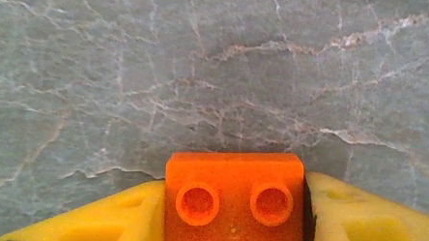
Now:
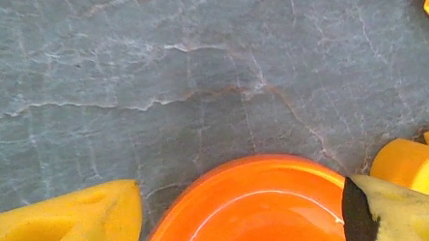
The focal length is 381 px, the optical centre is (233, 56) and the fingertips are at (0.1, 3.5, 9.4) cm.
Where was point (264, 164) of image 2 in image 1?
out of view
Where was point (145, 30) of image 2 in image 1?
[298, 99]
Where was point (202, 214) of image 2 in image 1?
out of view
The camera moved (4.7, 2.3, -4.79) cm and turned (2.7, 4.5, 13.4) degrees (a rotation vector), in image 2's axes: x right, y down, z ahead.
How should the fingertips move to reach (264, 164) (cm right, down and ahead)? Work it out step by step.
Match in image 1: out of view, so can't triangulate
Estimated depth ~ 13.1 cm
Right of the camera = (x - centre x) * depth / focal length = (264 - 233) * 13.1 / 381 = 1.1 cm
Down from the camera = (y - centre y) * depth / focal length = (164 - 56) * 13.1 / 381 = 3.7 cm
Offset = (right, down, depth) - fingertips = (1.1, 3.7, 13.1) - (0.1, 3.5, 9.4) = (1.0, 0.2, 3.7) cm
Between the fingers? no
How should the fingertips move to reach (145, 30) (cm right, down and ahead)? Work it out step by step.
Match in image 1: (298, 99)
Lens distortion: small
Without the rotation = (298, 99) rotated by (-2.7, -4.5, -13.4) degrees = (278, 104)
Disparity in x = 278 - 145 = 133 px
Pixels from centre = 278 - 233 = 45 px
Depth = (focal length * move right - pixels from centre * move ahead) / disparity = (381 * 4.7 - 45 * (-4.79)) / 133 = (1790.7 - (-215.55)) / 133 = 2006.25 / 133 = 15.1 cm
Right of the camera = (x - centre x) * depth / focal length = (145 - 233) * 15.1 / 381 = -3.5 cm
Down from the camera = (y - centre y) * depth / focal length = (30 - 56) * 15.1 / 381 = -1.0 cm
Offset = (right, down, depth) - fingertips = (-3.5, -1.0, 15.1) - (0.1, 3.5, 9.4) = (-3.6, -4.5, 5.7) cm
Between the fingers? no
